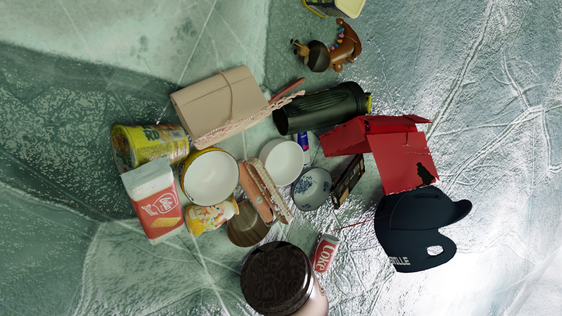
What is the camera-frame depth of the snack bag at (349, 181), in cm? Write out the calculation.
Edges: (363, 157), (332, 201)
True size across the view ≈ 13.8 cm
Apparent size = √((363 - 332)² + (201 - 157)²) = 54 px
Focal length ≈ 400 px
Distance from the camera = focal length × true size / apparent size = 400 × 13.8 / 54 = 102.2 cm
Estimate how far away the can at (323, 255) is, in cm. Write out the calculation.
Edges: (331, 235), (317, 271)
True size across the view ≈ 10.5 cm
Apparent size = √((331 - 317)² + (271 - 235)²) = 39 px
Distance from the camera = focal length × true size / apparent size = 400 × 10.5 / 39 = 107.7 cm
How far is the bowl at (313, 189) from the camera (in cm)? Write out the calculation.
Edges: (310, 167), (310, 211)
True size across the view ≈ 10.4 cm
Apparent size = 211 - 167 = 44 px
Distance from the camera = focal length × true size / apparent size = 400 × 10.4 / 44 = 94.5 cm
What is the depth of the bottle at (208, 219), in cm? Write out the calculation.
Edges: (185, 221), (239, 212)
True size across the view ≈ 11.1 cm
Apparent size = √((239 - 185)² + (221 - 212)²) = 55 px
Distance from the camera = focal length × true size / apparent size = 400 × 11.1 / 55 = 80.7 cm
